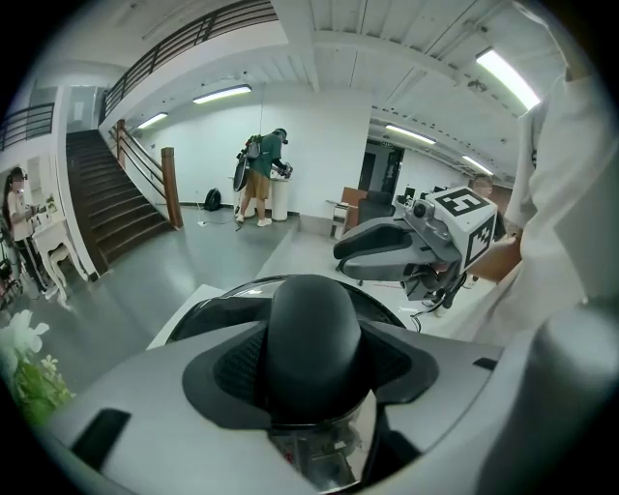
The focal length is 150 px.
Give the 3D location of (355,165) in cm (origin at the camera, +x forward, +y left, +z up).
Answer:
(243.4, -80.8, 155.3)

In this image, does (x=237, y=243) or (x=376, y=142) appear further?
(x=376, y=142)

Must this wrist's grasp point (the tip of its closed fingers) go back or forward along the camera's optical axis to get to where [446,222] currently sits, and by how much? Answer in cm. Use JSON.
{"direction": "forward", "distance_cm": 2.5}

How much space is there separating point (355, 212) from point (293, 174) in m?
1.366

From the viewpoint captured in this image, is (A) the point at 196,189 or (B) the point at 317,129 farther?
(A) the point at 196,189

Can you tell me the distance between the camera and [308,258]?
213.1 centimetres

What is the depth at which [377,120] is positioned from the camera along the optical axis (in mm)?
2599

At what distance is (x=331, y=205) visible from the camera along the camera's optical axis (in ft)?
9.181

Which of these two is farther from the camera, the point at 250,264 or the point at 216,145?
the point at 216,145

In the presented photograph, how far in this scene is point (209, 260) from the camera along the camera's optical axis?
4.660ft

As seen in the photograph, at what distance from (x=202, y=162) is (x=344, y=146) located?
10.039 feet

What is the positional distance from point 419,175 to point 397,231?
19.686ft

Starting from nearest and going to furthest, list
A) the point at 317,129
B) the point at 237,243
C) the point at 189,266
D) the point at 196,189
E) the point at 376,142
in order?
the point at 189,266 < the point at 237,243 < the point at 317,129 < the point at 196,189 < the point at 376,142

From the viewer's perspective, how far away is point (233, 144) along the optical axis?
7.793 ft

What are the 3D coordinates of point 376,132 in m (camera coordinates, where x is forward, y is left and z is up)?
(3.240, -1.809, 3.257)

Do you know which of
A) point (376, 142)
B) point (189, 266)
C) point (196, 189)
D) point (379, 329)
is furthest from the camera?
point (376, 142)

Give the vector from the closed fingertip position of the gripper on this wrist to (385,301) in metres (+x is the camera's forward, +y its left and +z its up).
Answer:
(1.465, -0.865, -0.562)

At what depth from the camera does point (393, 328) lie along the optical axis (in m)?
0.087

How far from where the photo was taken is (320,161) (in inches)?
96.69

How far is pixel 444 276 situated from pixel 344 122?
3.046 meters

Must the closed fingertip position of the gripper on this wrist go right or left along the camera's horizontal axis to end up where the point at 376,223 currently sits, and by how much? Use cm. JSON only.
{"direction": "right", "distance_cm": 7.9}

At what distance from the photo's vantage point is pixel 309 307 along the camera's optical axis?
0.332 ft

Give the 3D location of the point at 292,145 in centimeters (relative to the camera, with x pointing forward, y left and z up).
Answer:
(235.5, 35.5, 192.4)

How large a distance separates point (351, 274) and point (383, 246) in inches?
3.01

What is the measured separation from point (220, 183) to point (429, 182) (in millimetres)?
6526

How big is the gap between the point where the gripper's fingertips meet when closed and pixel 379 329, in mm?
44

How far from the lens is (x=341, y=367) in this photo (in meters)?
0.073
